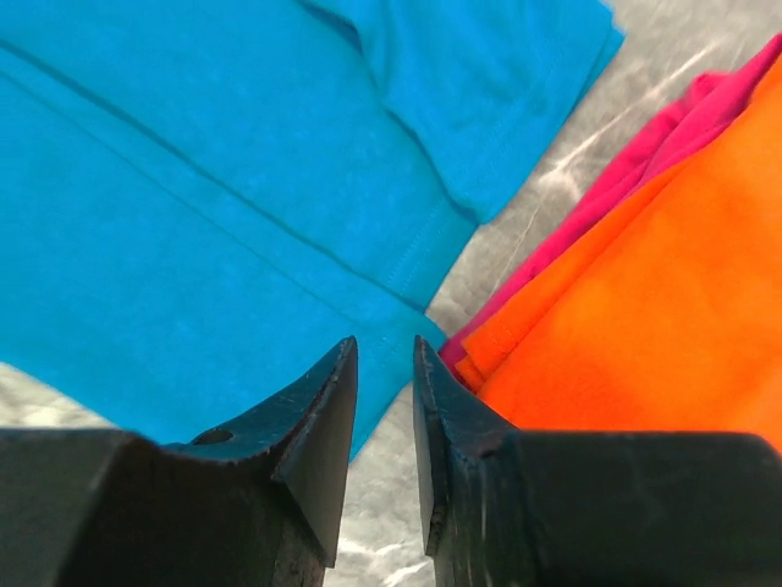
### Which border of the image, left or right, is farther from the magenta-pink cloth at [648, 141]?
left

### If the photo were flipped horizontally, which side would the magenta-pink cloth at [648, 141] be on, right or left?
left

